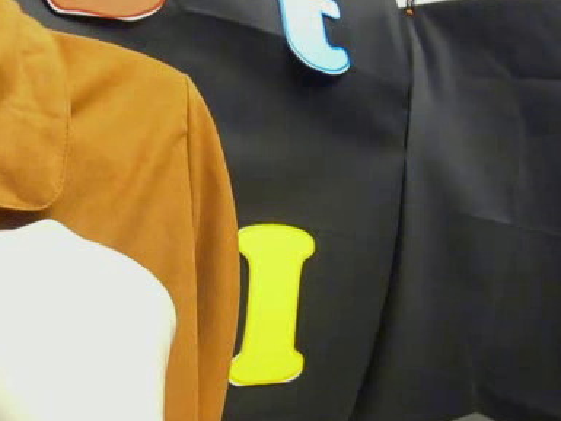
How far does point (168, 142) sit from point (69, 29) in cm?
52.9
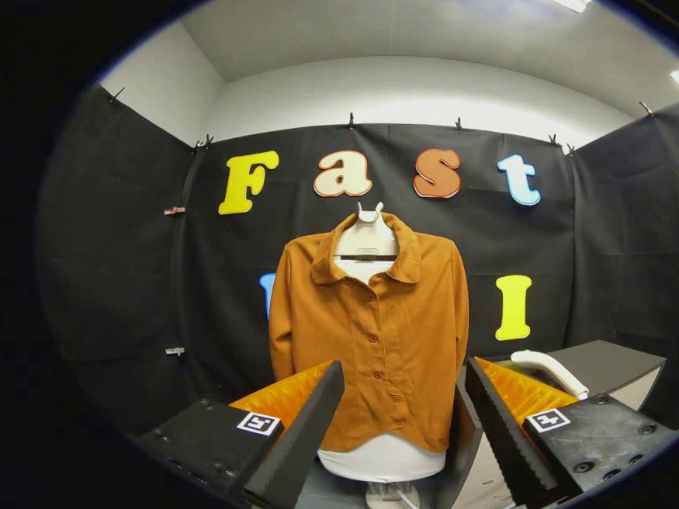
How far does point (238, 251) sit from the white garment steamer near (556, 369) in cm?
112.6
